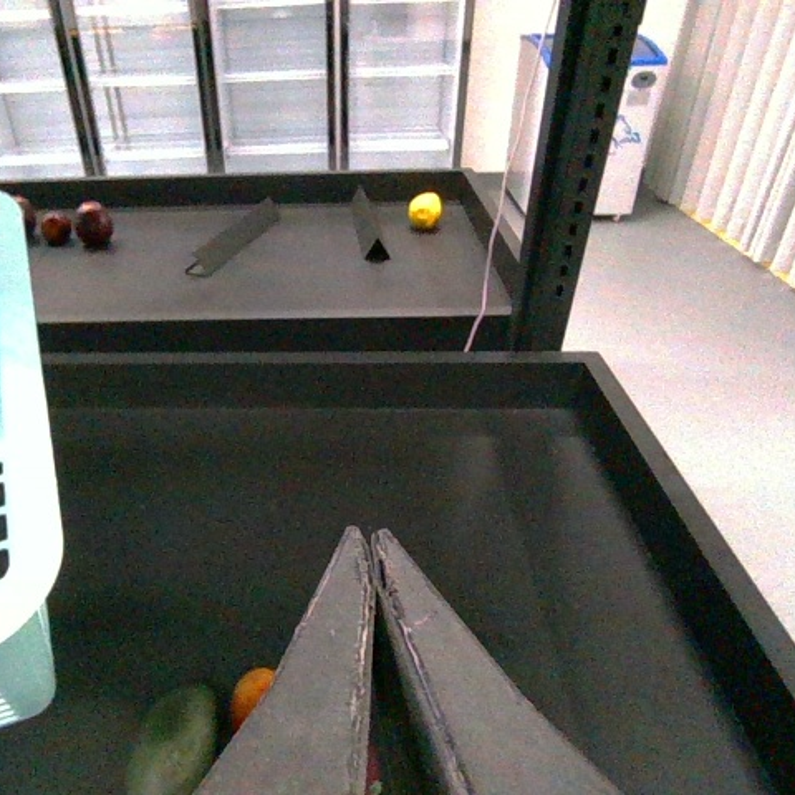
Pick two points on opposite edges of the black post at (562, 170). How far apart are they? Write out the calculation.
True size: about 6.9 cm
Edges: (535, 164), (599, 179)
Size in the image = sqrt((599 - 535)^2 + (179 - 164)^2) = 66 px
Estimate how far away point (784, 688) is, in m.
0.446
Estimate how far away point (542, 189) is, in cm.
73.2
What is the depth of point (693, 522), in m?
0.577
